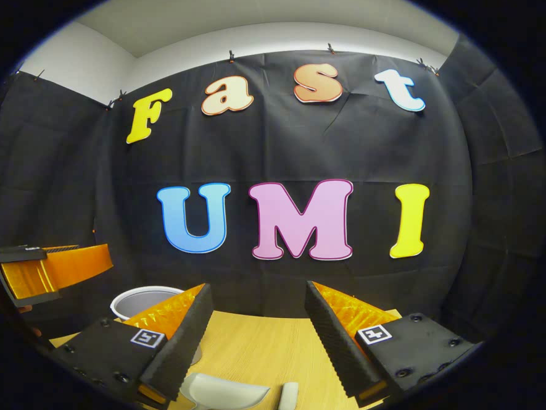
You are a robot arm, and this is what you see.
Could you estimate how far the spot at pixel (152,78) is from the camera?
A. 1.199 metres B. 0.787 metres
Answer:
B.
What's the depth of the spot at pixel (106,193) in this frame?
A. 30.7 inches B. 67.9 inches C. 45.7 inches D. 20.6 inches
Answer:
A.
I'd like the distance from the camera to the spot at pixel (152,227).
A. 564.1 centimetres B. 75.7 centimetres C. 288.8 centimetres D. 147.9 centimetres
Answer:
B.
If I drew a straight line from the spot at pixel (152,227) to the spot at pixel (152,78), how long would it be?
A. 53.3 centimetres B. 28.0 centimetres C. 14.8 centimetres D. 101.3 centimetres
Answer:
D.
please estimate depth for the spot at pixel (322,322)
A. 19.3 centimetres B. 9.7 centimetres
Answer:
B.
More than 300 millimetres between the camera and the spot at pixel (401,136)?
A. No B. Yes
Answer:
B.
